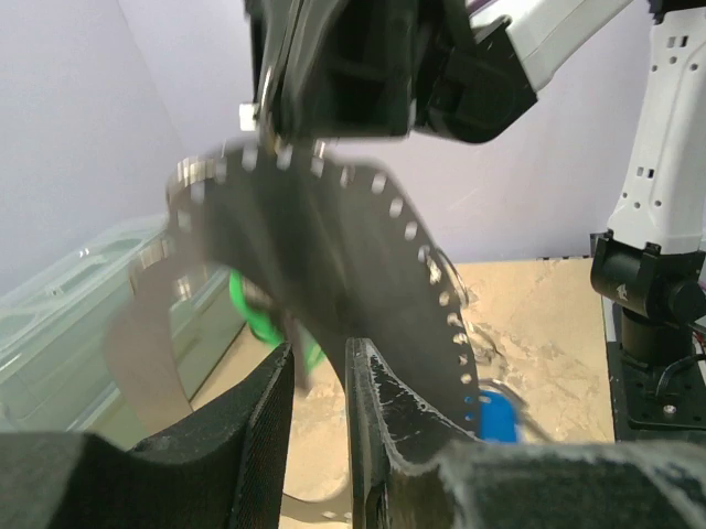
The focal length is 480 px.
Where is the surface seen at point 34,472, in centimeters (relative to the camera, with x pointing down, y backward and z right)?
(1.4, -3.2, -2.2)

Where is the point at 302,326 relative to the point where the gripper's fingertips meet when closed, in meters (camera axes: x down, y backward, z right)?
(-0.006, -0.004, -0.008)

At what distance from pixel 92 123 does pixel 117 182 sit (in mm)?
101

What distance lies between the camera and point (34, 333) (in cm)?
48.1

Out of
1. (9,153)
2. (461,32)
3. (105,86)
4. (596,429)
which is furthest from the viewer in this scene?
(105,86)

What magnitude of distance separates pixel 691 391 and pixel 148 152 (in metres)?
0.893

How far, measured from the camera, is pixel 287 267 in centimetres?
14.4

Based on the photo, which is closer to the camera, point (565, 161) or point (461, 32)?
point (461, 32)

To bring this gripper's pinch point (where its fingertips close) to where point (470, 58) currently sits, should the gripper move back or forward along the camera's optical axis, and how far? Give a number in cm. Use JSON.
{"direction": "forward", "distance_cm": 13.3}

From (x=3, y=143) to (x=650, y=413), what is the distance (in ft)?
2.817

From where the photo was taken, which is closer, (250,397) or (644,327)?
(250,397)

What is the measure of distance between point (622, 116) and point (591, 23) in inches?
16.02

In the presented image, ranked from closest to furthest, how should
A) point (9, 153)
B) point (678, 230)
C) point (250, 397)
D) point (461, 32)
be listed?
point (250, 397), point (461, 32), point (678, 230), point (9, 153)

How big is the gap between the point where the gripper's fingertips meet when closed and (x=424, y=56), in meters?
0.204

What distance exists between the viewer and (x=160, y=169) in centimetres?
90.8

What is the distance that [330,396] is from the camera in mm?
597

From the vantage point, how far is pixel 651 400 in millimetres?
455

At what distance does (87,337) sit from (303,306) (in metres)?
0.475

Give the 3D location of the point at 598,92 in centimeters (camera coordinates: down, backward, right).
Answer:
(-23.8, -65.2, 33.8)

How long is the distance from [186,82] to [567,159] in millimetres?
680

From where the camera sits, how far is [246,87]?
2.765 feet

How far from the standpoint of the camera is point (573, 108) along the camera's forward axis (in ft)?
2.209

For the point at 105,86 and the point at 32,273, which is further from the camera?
the point at 105,86

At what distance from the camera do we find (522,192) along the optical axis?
0.762m

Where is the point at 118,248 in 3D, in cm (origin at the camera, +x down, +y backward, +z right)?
(-2.3, -66.8, -33.3)

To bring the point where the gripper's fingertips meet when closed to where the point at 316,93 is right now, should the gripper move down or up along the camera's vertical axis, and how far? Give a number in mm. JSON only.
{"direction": "up", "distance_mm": 78}

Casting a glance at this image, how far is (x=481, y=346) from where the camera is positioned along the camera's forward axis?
1.987 ft
